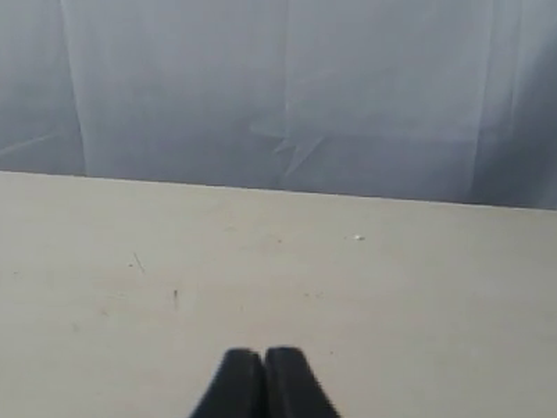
The distance from the surface at (429, 311) to the surface at (257, 207) is twenty-one centimetres.
The surface at (257, 207) lies at roughly sixty-nine centimetres from the camera.
From where the picture was taken, the surface at (479, 67) is about seventy-four centimetres away.
In this image, the depth of the surface at (0, 153) is roughly eighty-four centimetres.
Measured from the camera, the surface at (429, 311) is fifty-seven centimetres away.
